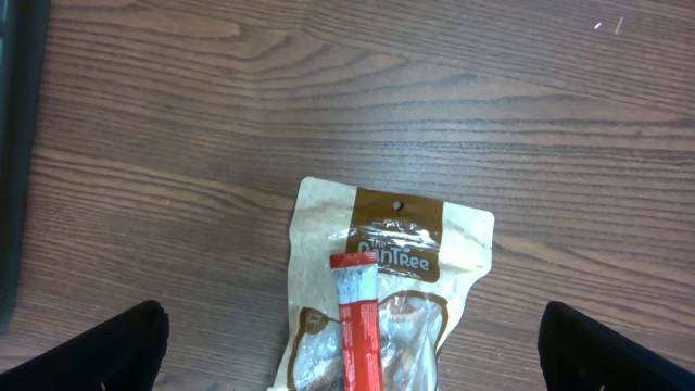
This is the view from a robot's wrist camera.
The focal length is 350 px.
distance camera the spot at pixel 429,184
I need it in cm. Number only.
27.8

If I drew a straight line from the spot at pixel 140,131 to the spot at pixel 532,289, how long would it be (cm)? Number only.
33.5

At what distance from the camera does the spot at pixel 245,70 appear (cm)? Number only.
27.0

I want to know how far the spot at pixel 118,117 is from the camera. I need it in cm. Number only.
27.0

